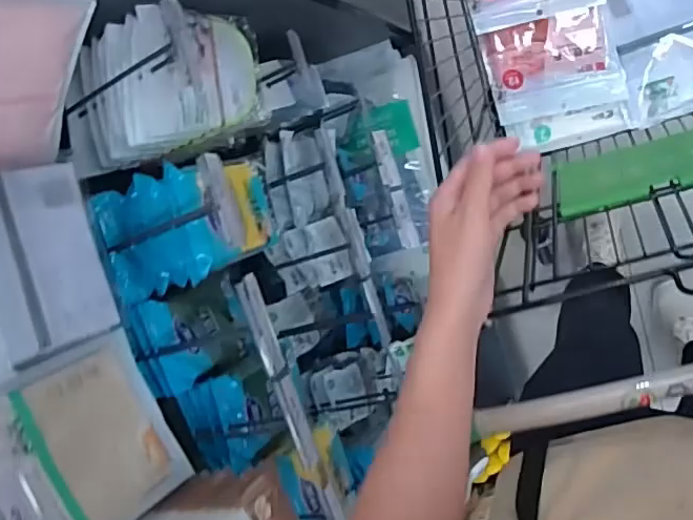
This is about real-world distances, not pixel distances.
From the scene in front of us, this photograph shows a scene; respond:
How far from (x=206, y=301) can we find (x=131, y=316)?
0.12 m

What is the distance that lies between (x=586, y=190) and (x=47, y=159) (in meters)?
0.65

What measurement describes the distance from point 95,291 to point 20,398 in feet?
0.45

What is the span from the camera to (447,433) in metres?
0.48

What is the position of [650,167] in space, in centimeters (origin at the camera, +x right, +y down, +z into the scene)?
(38.7, -12.0, 75.6)

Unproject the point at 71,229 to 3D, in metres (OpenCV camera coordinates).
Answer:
(-0.283, -0.030, 0.618)

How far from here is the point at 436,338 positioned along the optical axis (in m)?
0.49

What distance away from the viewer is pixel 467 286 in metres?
0.49

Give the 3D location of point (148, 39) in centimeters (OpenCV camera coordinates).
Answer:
(-23.7, -25.0, 69.4)

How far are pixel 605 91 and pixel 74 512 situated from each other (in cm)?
91.3

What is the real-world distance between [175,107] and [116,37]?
0.12m

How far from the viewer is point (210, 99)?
2.582 ft

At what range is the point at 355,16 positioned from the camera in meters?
1.12

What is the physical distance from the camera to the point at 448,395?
48.5 cm

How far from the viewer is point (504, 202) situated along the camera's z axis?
0.56 meters

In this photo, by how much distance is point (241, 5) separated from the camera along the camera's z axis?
84.2cm

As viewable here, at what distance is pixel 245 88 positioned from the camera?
0.85 metres
